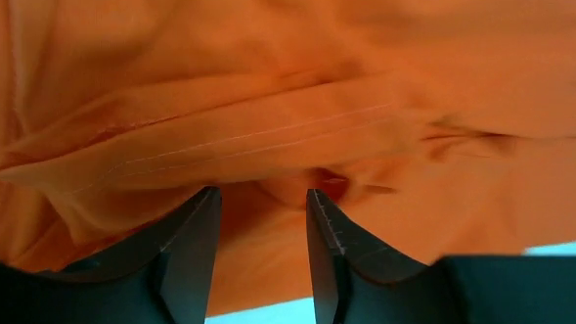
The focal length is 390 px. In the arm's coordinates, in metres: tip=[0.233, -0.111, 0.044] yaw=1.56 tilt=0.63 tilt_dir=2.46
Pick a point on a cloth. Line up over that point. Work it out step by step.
Cloth: pixel (396, 64)
Going straight down, the gripper lands at: (248, 180)
Error right in the image ≈ 0.070 m
Error up in the image ≈ 0.044 m
Image right, in the arm's axes = (cos(yaw), sin(yaw)) = (cos(1.56), sin(1.56)) = (0.011, 1.000)
Image up, in the arm's axes = (-sin(yaw), cos(yaw)) = (-1.000, 0.011)
Move = error right · image right + error up · image up = 0.070 · (0.011, 1.000) + 0.044 · (-1.000, 0.011) = (-0.043, 0.070) m
Target = tip + move = (0.233, -0.111) + (-0.043, 0.070) = (0.190, -0.041) m
Distance to move = √((-0.043)² + 0.070²) = 0.082 m
Lined up before moving (within 0.02 m)? 0.082 ≥ 0.02, so no
